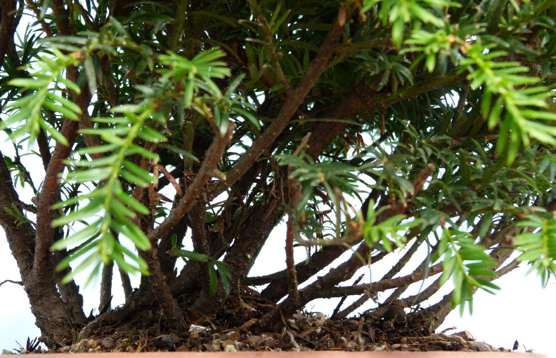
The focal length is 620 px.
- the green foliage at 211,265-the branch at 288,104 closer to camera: branch
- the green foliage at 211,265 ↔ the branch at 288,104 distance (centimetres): 13
